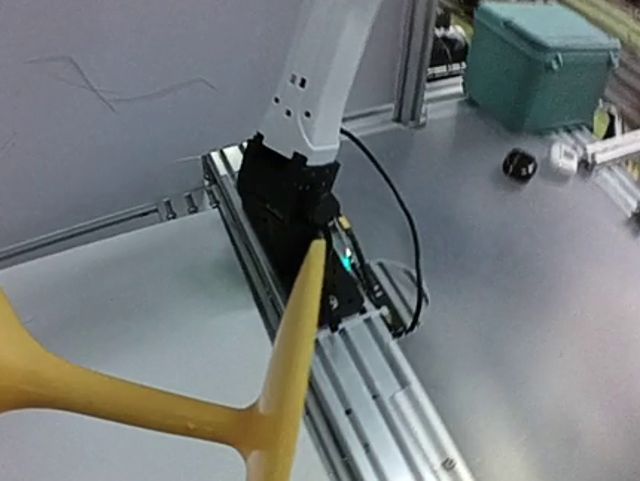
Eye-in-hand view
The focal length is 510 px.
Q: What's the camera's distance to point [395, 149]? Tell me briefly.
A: In this image, the depth of point [395, 149] is roughly 697 mm.
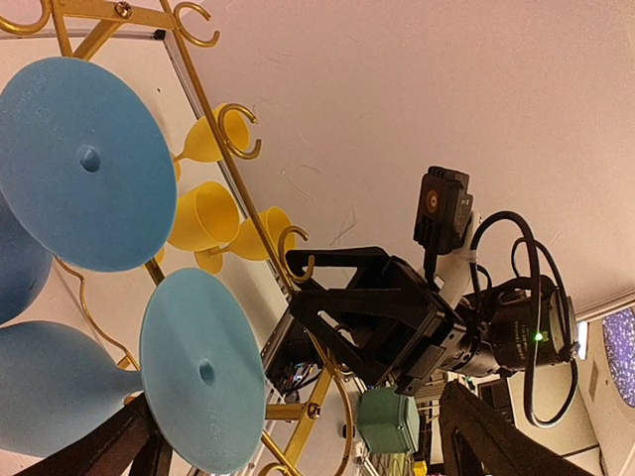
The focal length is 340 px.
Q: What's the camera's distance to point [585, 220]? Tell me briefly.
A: In this image, the depth of point [585, 220] is roughly 593 mm.
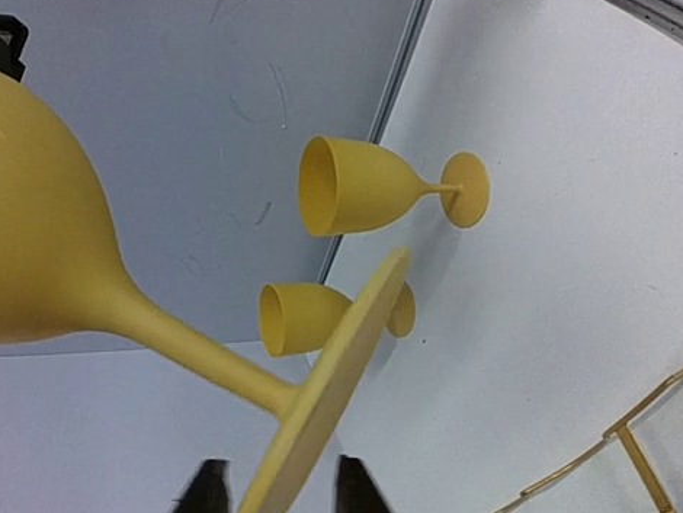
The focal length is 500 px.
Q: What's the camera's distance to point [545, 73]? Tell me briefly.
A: In this image, the depth of point [545, 73] is roughly 381 mm.
